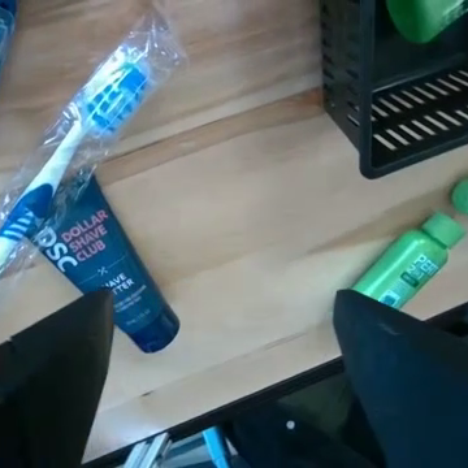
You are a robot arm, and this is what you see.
What movement along the gripper's own three axes takes its tips to the wrapped toothbrush in centimetres? Answer in JSON. Count right and up and forward as positive.
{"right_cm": -6.9, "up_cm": 1.6, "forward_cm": 9.1}
How far should you strafe to line up with the dark blue tube in centimetres? Answer in JSON. Use signs: + is right.
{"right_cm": -5.1}
What's the approach distance from the fingertips to the dark blue tube in centimetres? Answer in JSON.
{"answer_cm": 10.2}
